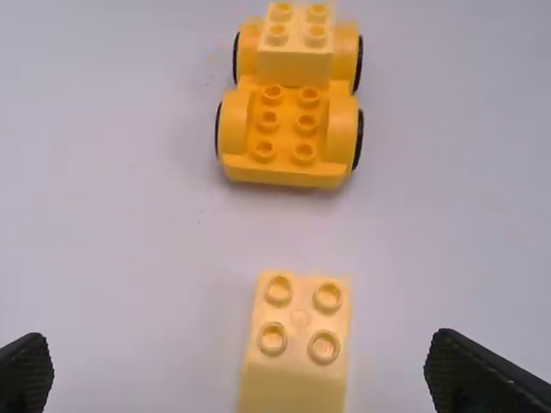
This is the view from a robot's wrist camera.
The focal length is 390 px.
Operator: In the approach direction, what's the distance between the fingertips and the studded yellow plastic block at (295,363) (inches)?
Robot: 0.7
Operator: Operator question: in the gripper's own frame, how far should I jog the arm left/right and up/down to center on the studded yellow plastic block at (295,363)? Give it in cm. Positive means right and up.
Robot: 1.7, -2.1
